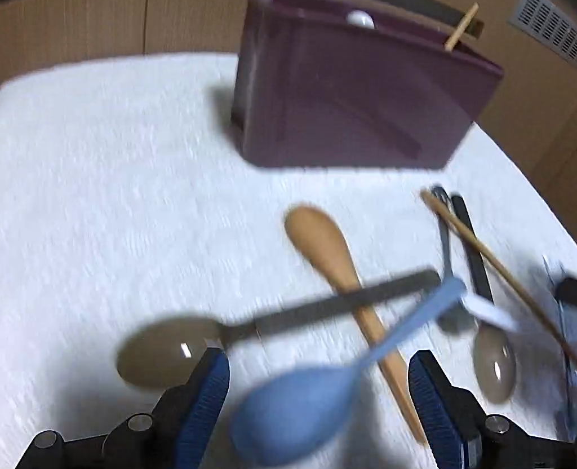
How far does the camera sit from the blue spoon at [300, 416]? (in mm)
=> approx. 105 millimeters
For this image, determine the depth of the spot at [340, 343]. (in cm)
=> approx. 15.3 centimeters
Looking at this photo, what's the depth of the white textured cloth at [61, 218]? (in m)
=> approx. 0.164 meters
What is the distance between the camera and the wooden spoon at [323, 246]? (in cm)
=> approx. 18.3 centimeters
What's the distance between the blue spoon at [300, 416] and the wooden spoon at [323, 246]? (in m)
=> approx. 0.097 meters
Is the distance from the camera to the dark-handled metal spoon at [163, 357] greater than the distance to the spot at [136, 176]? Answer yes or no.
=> no
